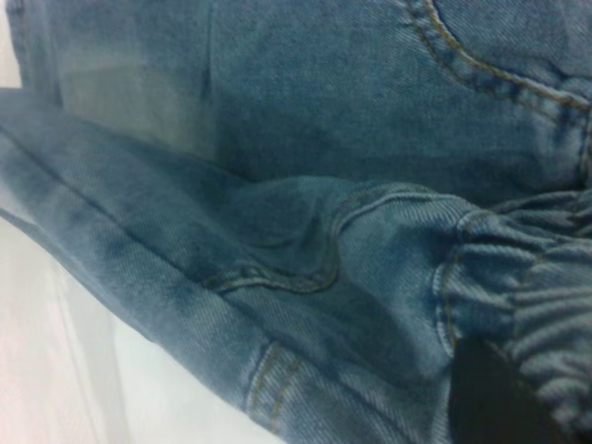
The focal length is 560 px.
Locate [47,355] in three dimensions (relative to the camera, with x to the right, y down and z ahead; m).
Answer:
(-0.232, 0.122, 0.542)

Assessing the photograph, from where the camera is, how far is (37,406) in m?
0.594

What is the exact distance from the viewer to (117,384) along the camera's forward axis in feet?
1.480

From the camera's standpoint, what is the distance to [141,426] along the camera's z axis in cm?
43.8

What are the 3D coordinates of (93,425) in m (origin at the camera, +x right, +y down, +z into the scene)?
(-0.175, 0.175, 0.505)

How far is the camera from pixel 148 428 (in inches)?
16.96

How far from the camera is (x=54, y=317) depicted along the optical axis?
1.670 feet

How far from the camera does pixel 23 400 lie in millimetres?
621

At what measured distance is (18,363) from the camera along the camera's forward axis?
1.985 feet

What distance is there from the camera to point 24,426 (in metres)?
0.638

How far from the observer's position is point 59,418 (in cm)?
55.8

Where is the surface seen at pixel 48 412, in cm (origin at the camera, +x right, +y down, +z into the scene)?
(-24.6, 18.7, 57.6)
